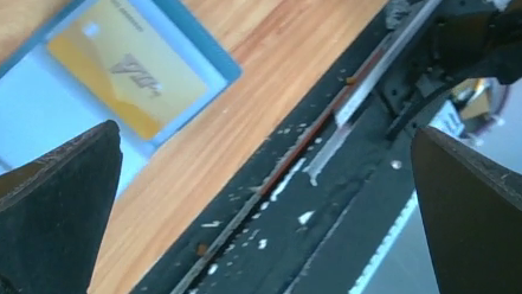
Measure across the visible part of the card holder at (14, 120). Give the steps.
True span ≈ 10.1 cm
Edge pixels: (23, 44), (141, 168)
Apparent span = √((141 − 23)² + (168 − 44)²) = 171 px
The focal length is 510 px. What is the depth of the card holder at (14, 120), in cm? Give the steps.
Distance from the camera = focal length × true span / apparent span = 510 × 10.1 / 171 = 30.1 cm
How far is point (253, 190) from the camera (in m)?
0.40
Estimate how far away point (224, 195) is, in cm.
38.1
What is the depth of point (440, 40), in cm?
48.0
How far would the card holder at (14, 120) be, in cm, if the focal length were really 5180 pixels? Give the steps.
Distance from the camera = focal length × true span / apparent span = 5180 × 10.1 / 171 = 306.0 cm
